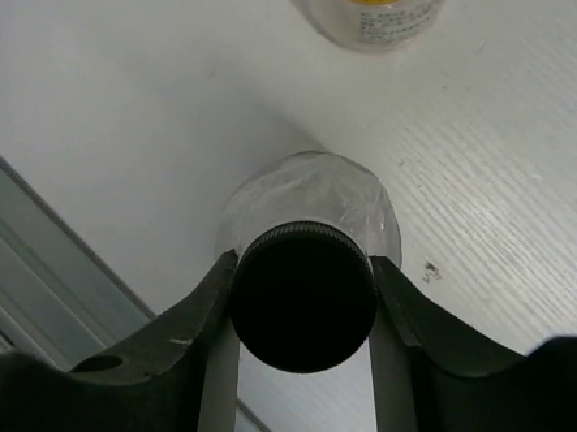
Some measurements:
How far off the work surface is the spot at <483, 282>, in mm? 0 mm.
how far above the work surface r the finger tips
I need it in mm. 103 mm.
